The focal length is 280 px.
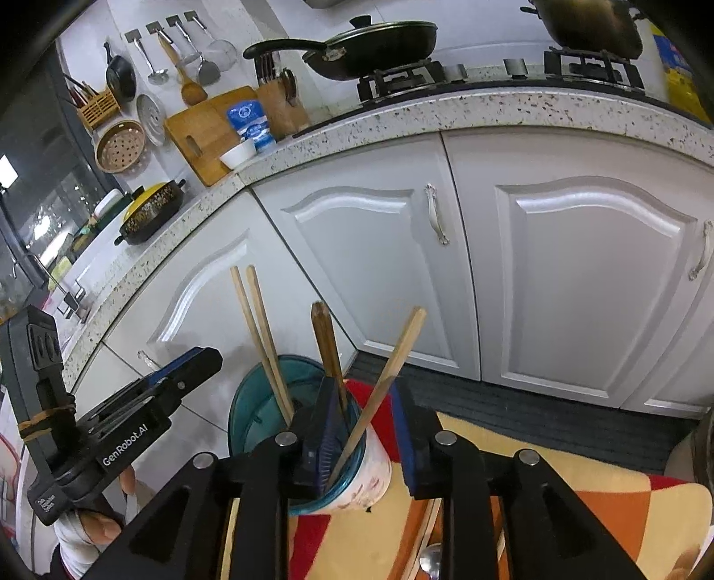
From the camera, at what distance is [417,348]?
0.766 meters

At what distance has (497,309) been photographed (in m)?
0.483

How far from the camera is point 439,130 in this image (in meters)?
0.265

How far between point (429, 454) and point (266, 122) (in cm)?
92.3

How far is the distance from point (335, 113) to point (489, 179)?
0.828m

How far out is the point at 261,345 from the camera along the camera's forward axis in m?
0.212

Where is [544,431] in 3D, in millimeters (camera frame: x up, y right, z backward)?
(-305, 490, -565)

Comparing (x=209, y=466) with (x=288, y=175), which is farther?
(x=288, y=175)

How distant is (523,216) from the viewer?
31.4 centimetres

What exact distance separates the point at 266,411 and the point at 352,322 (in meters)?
0.621

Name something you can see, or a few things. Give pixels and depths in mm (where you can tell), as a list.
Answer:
- teal utensil cup (255,415): 224 mm
- patterned mat (613,513)
- speckled counter (491,112): 211 mm
- dark wooden stick (328,348): 150 mm
- spoon (431,560)
- cutting board (210,130): 605 mm

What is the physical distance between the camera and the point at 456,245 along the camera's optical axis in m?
0.420

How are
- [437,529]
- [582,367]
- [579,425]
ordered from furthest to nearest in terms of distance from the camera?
1. [579,425]
2. [582,367]
3. [437,529]

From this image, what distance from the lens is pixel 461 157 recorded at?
0.297 meters

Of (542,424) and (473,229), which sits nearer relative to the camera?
(473,229)

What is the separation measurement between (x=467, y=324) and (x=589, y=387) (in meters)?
0.372

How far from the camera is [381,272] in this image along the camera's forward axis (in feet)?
1.910

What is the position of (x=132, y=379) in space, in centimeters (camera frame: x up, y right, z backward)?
(-12.4, -45.3, -39.9)
